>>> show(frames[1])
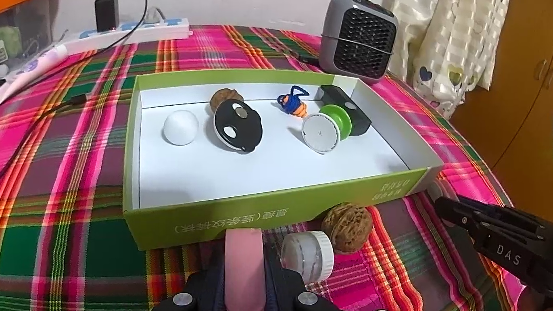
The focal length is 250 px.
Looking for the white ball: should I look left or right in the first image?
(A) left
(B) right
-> (A)
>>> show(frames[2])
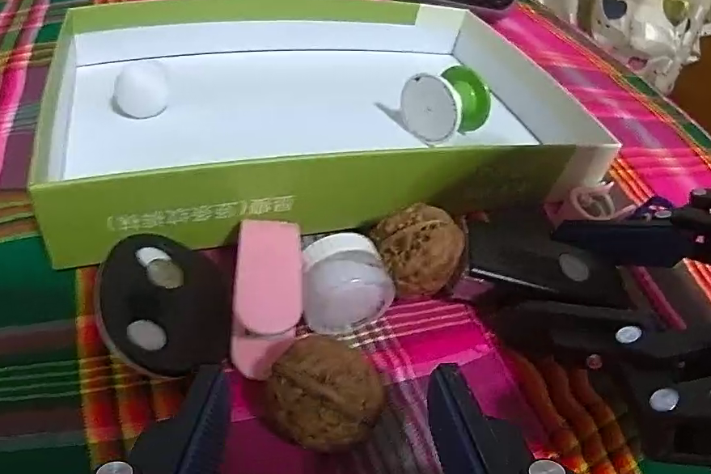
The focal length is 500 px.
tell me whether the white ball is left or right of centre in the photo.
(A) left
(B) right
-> (A)
